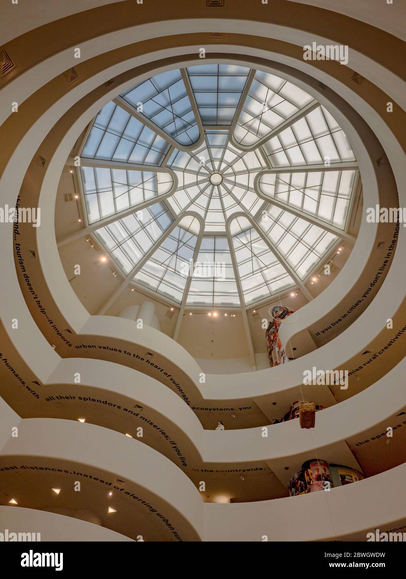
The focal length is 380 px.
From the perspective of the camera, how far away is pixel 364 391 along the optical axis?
15.8 m

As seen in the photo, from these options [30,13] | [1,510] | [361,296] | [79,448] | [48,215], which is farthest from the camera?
[361,296]

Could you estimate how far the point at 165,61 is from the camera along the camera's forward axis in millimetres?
12758

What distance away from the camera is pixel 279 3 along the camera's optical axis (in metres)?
8.42

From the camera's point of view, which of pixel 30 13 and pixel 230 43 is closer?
pixel 30 13

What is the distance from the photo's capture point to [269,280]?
2503 cm

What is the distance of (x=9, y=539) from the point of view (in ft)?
32.5

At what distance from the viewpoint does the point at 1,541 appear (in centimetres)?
818

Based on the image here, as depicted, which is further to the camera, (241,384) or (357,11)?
(241,384)

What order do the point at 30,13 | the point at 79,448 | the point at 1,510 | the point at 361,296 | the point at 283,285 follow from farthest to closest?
the point at 283,285
the point at 361,296
the point at 79,448
the point at 1,510
the point at 30,13

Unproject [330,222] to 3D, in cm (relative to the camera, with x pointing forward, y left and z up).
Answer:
(2120, -708, 372)

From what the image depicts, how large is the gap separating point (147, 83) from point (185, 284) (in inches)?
485

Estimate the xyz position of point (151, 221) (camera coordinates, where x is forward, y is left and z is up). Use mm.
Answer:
(23531, 3194, 4211)

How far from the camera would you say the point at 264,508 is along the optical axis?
14.3 m

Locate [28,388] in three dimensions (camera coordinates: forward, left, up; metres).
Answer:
(15.16, 6.95, -3.96)

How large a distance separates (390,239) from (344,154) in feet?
16.0

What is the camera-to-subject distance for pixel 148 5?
8.39 meters

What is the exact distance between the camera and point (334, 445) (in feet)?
51.1

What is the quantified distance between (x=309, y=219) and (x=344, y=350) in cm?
750

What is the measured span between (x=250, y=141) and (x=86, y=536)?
1884cm

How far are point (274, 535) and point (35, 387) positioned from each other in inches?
415

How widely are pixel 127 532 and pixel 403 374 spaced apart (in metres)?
12.3

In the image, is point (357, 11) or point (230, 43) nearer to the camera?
point (357, 11)
